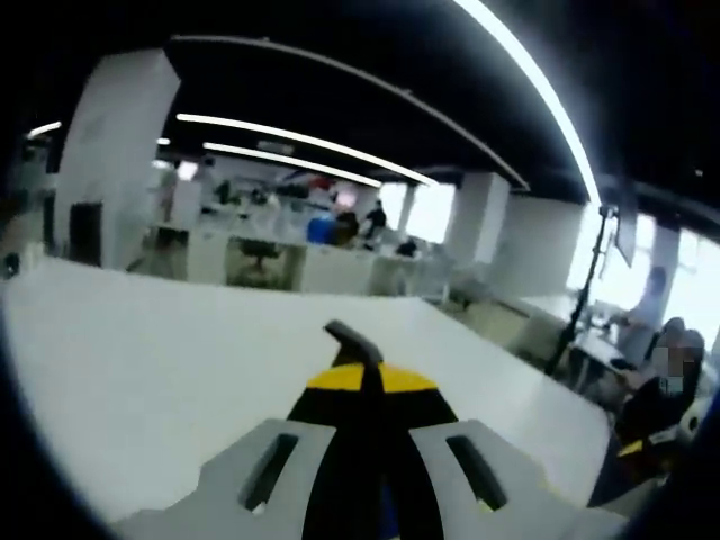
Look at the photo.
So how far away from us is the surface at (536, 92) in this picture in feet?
5.3 feet.
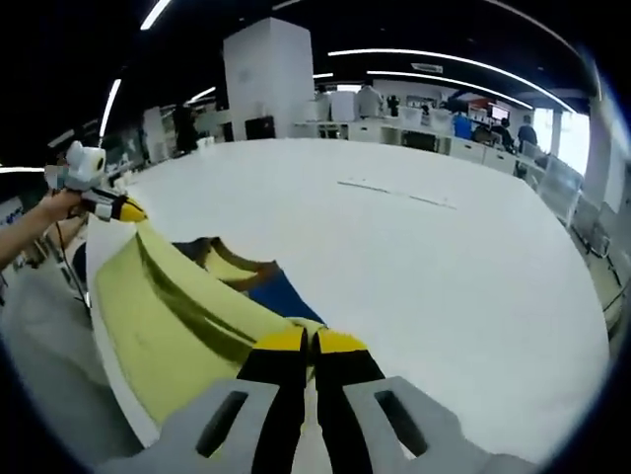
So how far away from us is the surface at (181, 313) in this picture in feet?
0.6 feet.
